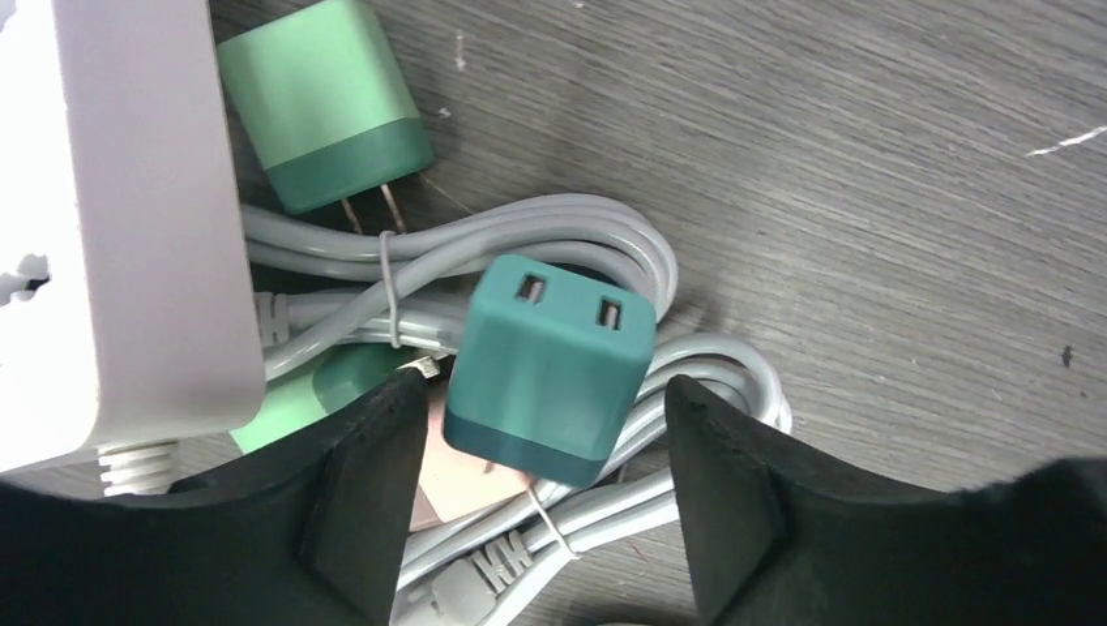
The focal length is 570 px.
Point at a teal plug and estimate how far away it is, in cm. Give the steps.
Location: (548, 367)
Endpoints: (515, 468), (580, 274)
Apparent size = √((580 - 515)² + (468 - 274)²) = 205 px
Actual size ≈ 4.9 cm
Distance from the camera = focal length × actual size / apparent size = 570 × 4.9 / 205 = 13.6 cm
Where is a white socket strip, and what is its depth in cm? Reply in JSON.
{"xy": [129, 222], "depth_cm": 9.7}
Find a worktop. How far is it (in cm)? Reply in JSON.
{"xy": [850, 196], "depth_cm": 17.6}
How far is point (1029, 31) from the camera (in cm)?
16.0
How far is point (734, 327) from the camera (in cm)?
19.1
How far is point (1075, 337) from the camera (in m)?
0.19
